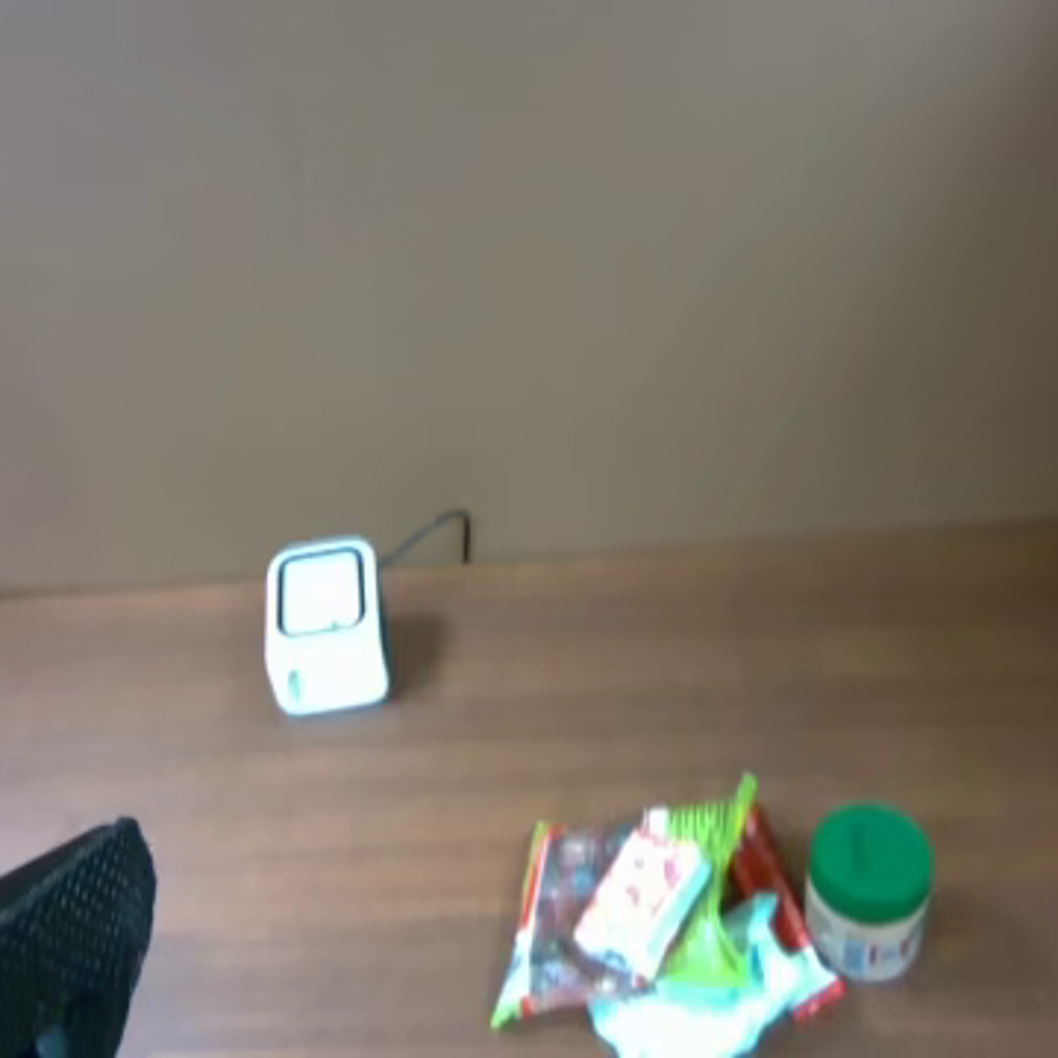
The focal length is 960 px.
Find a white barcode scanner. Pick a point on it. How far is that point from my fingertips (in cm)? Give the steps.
Where the fingertips would meet: pixel (606, 876), depth ≈ 9.5 cm
White barcode scanner: pixel (327, 645), depth ≈ 74.7 cm
Forward = object depth − fingertip depth = 74.7 − 9.5 = 65.2 cm
Right of the fingertips ≈ -22.0 cm
Down from the fingertips ≈ 5.8 cm
Distance = √(forward² + right² + down²) = √(65.2² + (-22.0)² + 5.8²) = 69.1 cm
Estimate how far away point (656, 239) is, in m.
0.75
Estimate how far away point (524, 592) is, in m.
0.88
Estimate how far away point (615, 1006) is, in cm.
52.0
